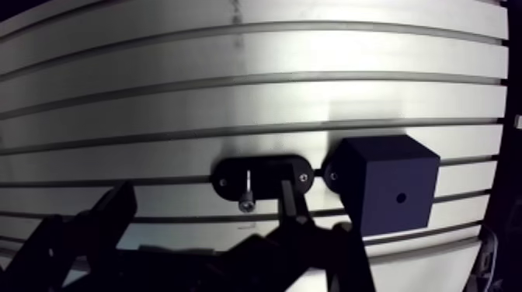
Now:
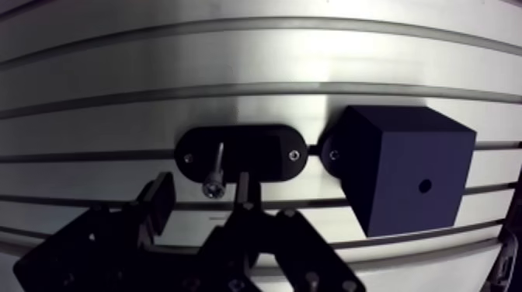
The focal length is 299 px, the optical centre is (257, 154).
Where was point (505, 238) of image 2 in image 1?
[485, 237]
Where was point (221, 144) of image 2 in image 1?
[248, 171]
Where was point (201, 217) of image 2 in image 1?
[231, 227]
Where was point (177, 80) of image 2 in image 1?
[211, 122]
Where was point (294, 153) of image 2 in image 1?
[303, 176]
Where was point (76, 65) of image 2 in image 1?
[124, 109]
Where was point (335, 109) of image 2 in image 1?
[334, 141]
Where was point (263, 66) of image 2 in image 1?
[278, 111]
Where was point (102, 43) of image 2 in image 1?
[146, 91]
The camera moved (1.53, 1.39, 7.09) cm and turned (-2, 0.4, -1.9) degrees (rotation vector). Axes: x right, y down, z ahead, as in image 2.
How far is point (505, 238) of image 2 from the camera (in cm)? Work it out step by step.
In image 1: (485, 237)
Lens distortion: too large to triangulate
Depth ≈ 28.1 cm
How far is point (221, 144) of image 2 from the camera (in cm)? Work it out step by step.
In image 1: (248, 171)
Lens distortion: small
Corrected for the turn = (248, 171) rotated by (2, -0.4, 1.9) degrees = (246, 160)
Parallax in x = 246 - 221 = 25 px
Pixels from centre = 246 - 257 = -11 px
Depth = (focal length * move right - pixels from centre * move ahead) / parallax = (299 * 1.53 - (-11) * 7.09) / 25 = (457.47 - (-77.99)) / 25 = 535.46 / 25 = 21.4 cm
